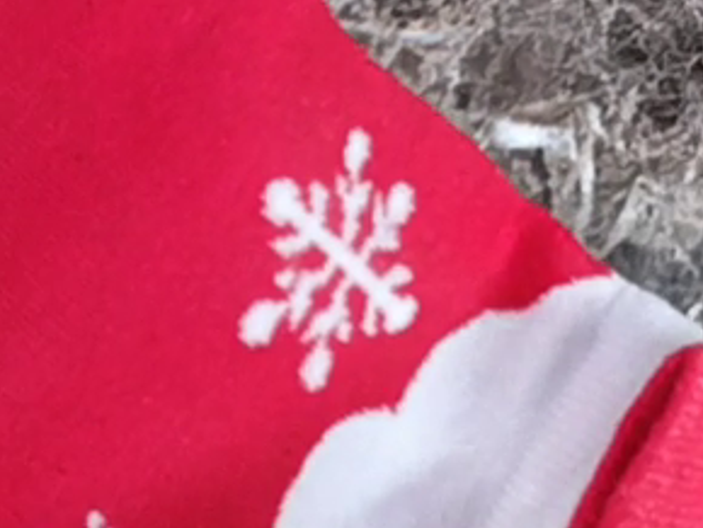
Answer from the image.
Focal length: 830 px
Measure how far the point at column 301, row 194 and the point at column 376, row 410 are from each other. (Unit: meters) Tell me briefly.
Best guess: 0.025 metres.

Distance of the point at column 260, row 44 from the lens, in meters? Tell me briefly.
Maybe 0.092 metres.

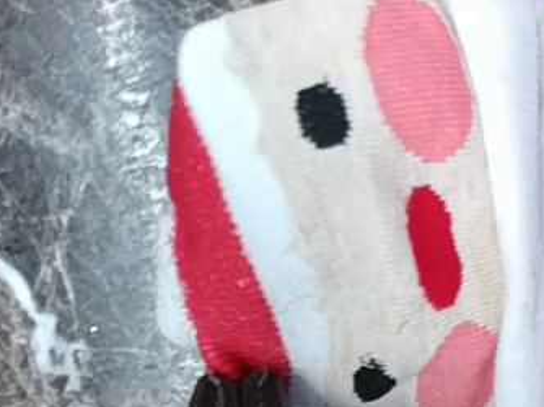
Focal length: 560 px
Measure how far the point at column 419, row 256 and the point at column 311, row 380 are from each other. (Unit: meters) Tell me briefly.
Best guess: 0.026 metres.

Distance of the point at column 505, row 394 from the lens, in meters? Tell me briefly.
Maybe 0.078 metres.

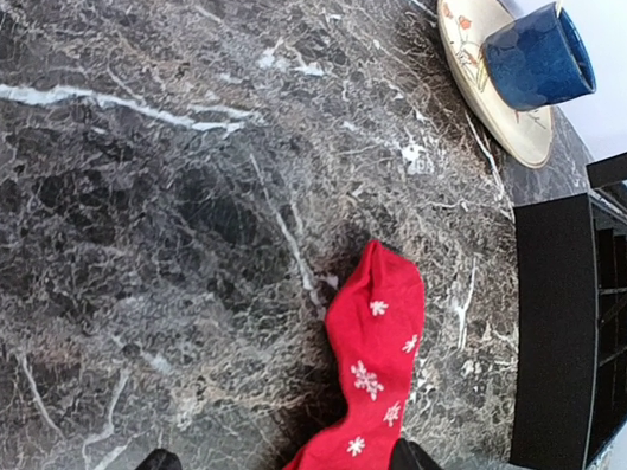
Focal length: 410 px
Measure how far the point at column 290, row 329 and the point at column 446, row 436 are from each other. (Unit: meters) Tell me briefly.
Best guess: 0.158 metres.

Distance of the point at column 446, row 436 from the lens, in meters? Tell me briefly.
Maybe 0.260 metres.

